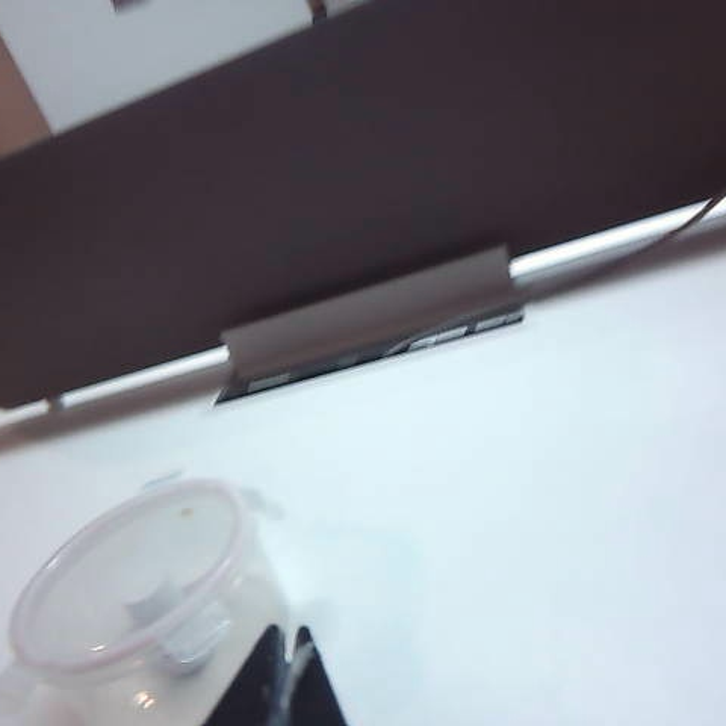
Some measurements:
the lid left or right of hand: Left.
